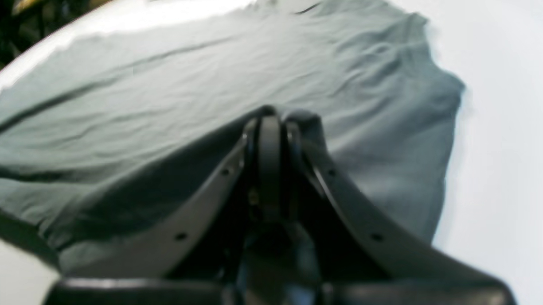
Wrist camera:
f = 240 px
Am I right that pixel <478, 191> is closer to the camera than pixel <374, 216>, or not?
No.
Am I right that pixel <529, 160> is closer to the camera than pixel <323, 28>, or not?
Yes.
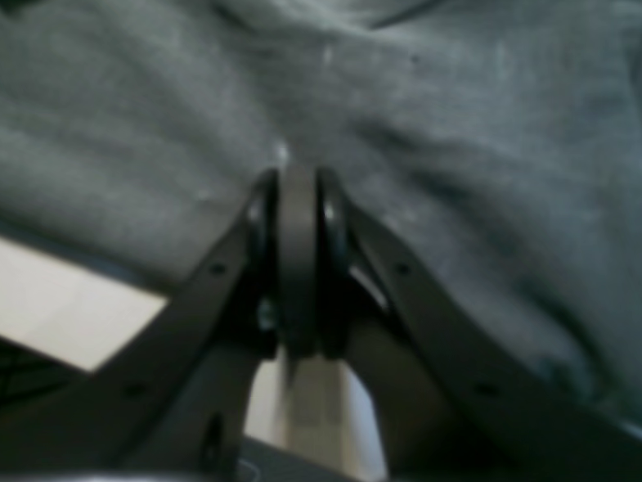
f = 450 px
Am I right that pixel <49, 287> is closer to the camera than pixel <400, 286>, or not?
No.
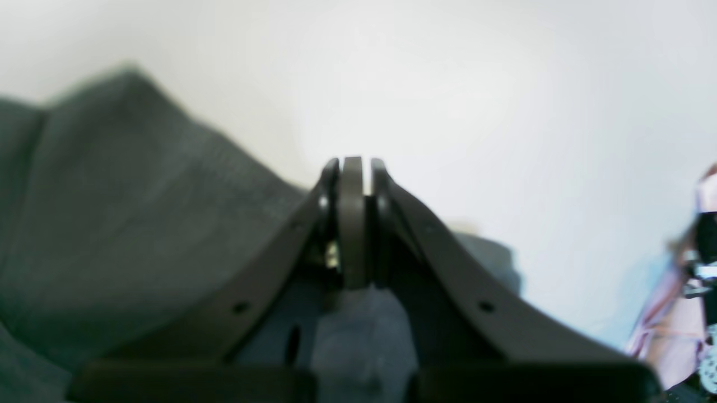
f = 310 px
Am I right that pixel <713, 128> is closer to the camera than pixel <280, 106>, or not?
No.
